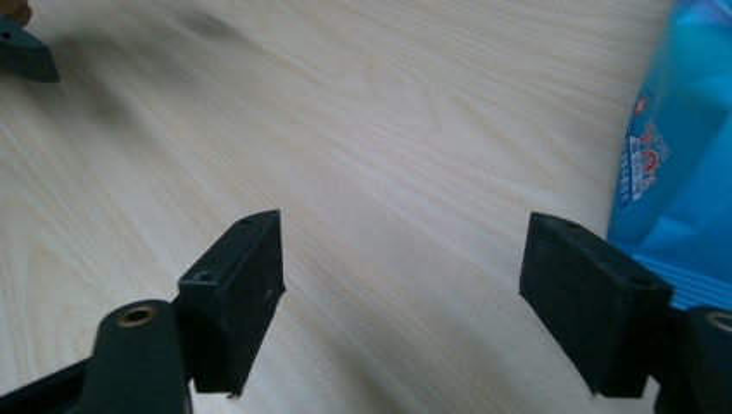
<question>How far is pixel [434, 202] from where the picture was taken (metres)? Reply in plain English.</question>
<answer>Pixel [434, 202] is at a depth of 0.154m.</answer>
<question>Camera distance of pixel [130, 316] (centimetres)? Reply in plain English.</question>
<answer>Measured from the camera, pixel [130, 316] is 6.4cm away.</answer>
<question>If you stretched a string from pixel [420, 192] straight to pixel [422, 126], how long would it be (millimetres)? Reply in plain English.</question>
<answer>Straight-line distance, pixel [420, 192] to pixel [422, 126]: 39mm.</answer>
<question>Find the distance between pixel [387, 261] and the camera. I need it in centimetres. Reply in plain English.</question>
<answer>The camera is separated from pixel [387, 261] by 14.1cm.</answer>
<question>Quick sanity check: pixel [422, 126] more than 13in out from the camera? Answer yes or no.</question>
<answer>No.</answer>
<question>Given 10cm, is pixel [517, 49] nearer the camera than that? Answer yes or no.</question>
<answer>No.</answer>
